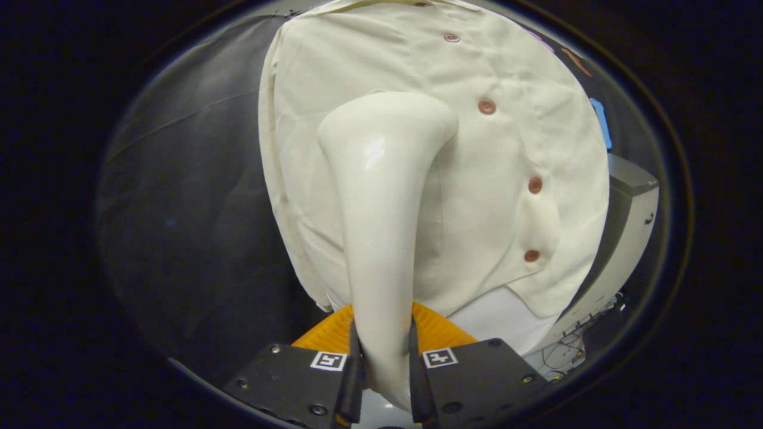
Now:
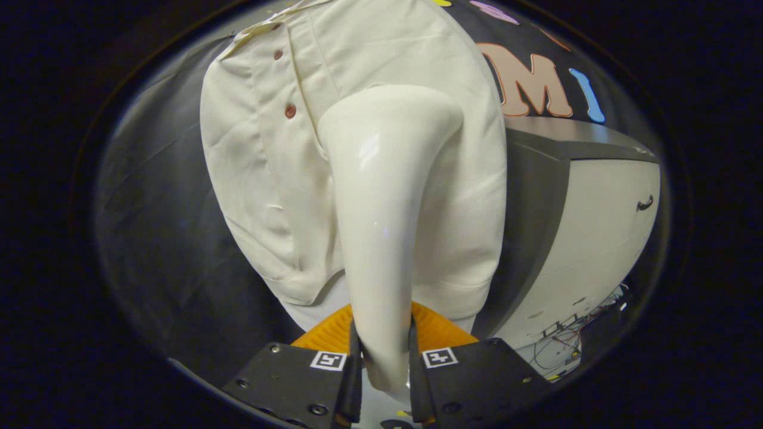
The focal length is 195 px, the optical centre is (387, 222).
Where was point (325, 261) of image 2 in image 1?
[474, 284]
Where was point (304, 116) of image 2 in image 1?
[504, 122]
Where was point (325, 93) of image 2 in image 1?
[522, 109]
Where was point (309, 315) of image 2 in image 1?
hidden
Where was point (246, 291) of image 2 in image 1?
[275, 318]
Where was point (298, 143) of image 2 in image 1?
[497, 149]
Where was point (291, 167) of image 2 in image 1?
[481, 173]
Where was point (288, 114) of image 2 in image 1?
[484, 111]
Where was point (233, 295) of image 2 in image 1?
[258, 323]
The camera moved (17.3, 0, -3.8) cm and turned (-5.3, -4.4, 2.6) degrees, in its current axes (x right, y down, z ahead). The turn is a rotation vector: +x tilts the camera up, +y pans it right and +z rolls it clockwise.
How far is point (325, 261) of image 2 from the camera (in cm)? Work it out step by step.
Match in image 1: (474, 284)
Lens distortion: too large to triangulate
Depth by eye ≈ 20.9 cm
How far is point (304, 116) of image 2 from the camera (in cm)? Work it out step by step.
Match in image 1: (504, 122)
Lens distortion: too large to triangulate
Depth by eye ≈ 13.8 cm
